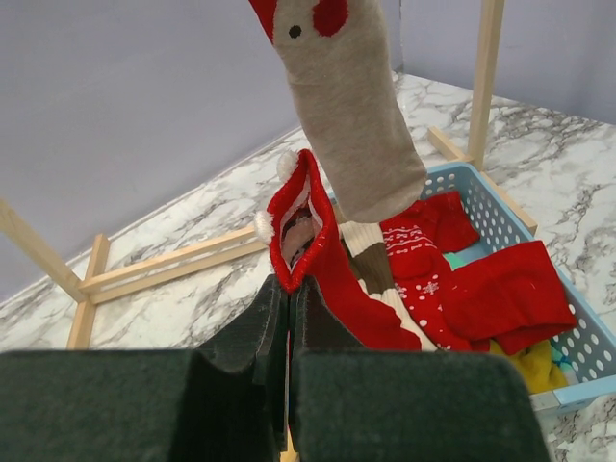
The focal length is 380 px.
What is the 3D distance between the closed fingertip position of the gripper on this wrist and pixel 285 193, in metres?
0.04

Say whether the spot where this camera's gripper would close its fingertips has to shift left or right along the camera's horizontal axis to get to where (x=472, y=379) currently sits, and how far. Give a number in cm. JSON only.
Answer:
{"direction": "right", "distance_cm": 2.1}

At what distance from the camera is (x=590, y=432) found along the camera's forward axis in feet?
1.04

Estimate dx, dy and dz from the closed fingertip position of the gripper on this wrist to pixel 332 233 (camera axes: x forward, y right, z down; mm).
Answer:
(10, 16, -20)

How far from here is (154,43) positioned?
0.56 metres

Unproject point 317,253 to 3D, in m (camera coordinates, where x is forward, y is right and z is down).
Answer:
(0.143, 0.002, 0.007)

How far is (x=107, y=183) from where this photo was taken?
0.61 metres

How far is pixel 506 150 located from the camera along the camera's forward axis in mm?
603

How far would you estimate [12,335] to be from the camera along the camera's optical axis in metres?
0.54

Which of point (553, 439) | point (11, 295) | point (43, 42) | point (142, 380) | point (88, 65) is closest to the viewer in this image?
point (142, 380)

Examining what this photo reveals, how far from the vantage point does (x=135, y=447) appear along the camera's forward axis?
0.03 metres

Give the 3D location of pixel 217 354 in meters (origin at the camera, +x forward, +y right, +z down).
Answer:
(0.071, -0.018, 0.023)

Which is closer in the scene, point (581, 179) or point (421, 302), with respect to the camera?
point (421, 302)

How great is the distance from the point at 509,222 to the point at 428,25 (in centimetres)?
59.3

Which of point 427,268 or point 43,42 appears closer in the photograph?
point 427,268

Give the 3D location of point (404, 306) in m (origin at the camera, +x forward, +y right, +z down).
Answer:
(0.385, 0.096, 0.072)

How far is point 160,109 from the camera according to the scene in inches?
24.00

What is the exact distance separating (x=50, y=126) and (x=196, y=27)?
10.33 inches

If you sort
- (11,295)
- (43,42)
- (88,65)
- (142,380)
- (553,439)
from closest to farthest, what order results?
(142,380)
(553,439)
(43,42)
(88,65)
(11,295)

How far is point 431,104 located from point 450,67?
5.37 inches

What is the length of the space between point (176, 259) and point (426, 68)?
70.6 centimetres

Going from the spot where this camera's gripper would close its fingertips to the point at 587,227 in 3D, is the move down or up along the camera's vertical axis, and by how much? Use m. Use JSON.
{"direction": "up", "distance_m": 0.029}

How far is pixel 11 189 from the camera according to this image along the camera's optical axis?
534 millimetres

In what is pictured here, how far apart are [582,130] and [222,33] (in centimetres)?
60.4

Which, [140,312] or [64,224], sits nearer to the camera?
[140,312]

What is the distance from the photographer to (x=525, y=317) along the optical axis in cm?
32.9

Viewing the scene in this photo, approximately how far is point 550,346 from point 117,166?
0.64 metres
